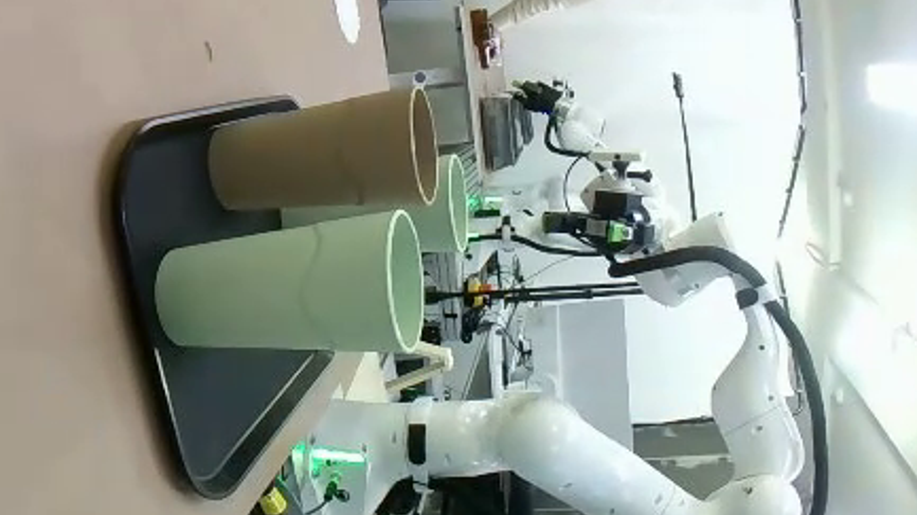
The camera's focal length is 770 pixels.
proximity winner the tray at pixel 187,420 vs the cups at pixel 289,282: the cups
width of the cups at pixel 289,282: 7.0 cm
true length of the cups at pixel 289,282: 16.6 cm
